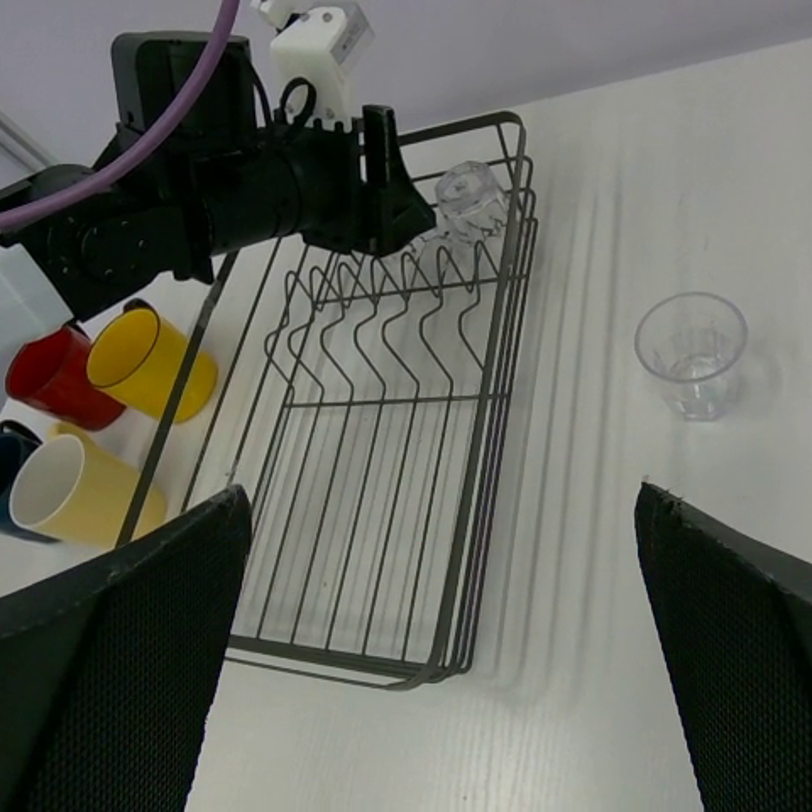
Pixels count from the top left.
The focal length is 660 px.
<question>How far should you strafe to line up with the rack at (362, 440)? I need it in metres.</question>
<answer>left: 0.066 metres</answer>
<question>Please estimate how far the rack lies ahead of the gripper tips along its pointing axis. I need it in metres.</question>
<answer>0.248 metres</answer>
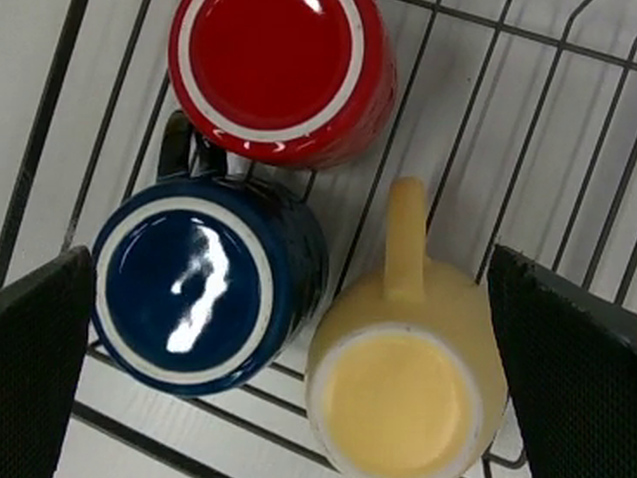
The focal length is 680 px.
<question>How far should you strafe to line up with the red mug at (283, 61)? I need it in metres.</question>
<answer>left: 0.002 metres</answer>
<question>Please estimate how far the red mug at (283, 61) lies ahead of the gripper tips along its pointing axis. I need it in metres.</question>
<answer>0.109 metres</answer>
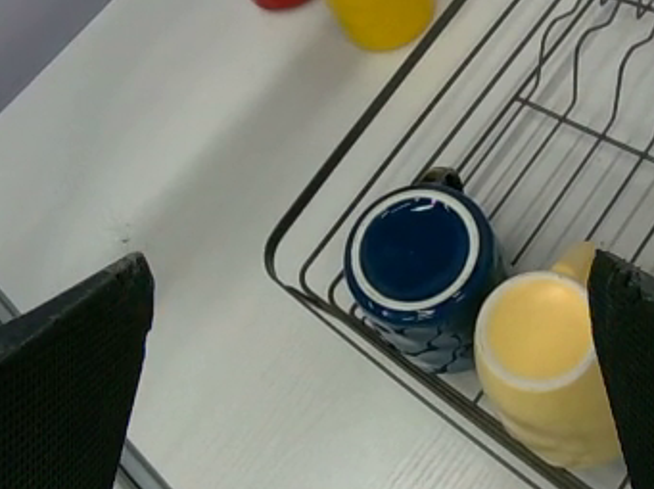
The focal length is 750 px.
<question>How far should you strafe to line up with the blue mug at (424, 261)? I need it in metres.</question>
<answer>right: 0.028 metres</answer>
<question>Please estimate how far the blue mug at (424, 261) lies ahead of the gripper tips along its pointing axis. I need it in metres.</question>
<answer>0.136 metres</answer>
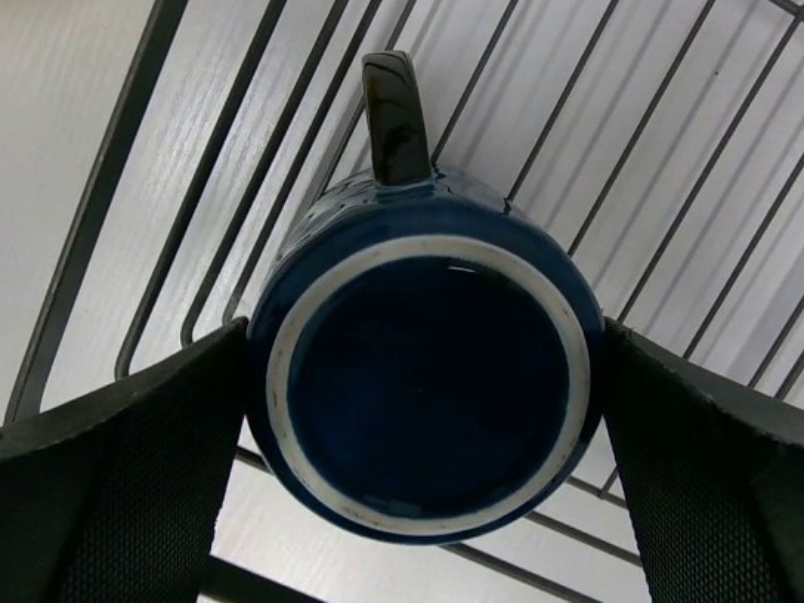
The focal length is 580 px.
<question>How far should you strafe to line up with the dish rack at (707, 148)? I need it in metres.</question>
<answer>right: 0.112 metres</answer>
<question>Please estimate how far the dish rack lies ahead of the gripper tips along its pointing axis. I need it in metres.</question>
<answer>0.095 metres</answer>
